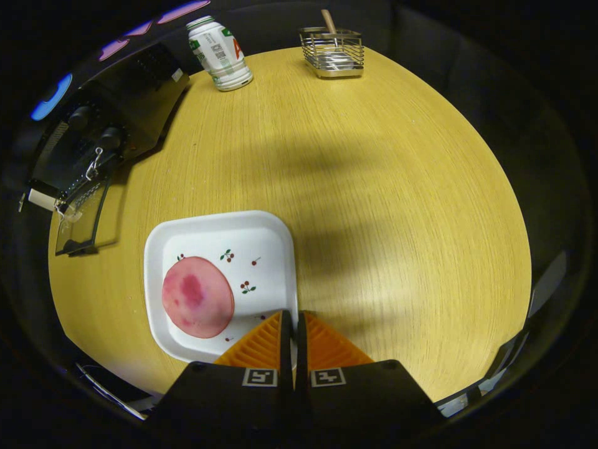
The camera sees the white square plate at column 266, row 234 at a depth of 171 millimetres.
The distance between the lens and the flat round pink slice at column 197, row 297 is 160 millimetres.
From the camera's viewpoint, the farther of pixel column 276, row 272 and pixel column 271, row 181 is pixel column 271, row 181.
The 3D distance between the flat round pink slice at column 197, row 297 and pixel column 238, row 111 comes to 256 millimetres.
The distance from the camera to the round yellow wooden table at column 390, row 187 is 168 millimetres.
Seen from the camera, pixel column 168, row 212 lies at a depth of 197 millimetres.
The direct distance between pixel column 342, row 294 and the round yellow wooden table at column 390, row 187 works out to 114 millimetres.
